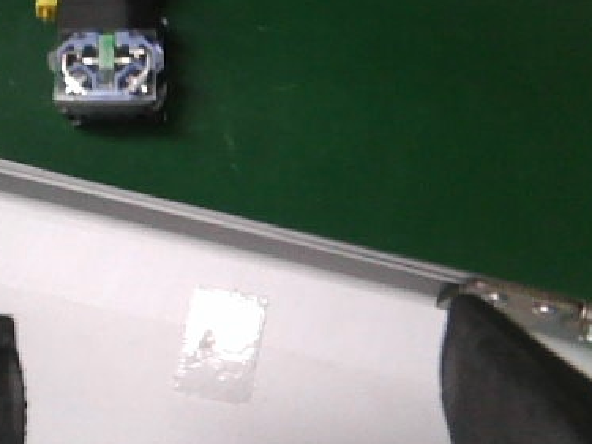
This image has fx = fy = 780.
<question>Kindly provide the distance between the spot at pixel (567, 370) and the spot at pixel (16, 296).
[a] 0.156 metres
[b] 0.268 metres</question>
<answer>b</answer>
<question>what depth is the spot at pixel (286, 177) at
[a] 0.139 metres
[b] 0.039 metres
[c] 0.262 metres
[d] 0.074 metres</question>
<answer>c</answer>
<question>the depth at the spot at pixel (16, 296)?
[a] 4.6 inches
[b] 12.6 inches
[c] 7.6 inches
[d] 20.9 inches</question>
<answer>b</answer>
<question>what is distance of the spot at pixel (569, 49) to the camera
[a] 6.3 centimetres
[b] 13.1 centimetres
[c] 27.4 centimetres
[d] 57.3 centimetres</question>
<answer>c</answer>
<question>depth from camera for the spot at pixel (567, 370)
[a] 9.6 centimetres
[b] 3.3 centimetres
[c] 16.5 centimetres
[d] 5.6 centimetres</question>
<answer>a</answer>
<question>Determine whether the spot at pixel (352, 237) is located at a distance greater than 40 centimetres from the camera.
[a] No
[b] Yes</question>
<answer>a</answer>
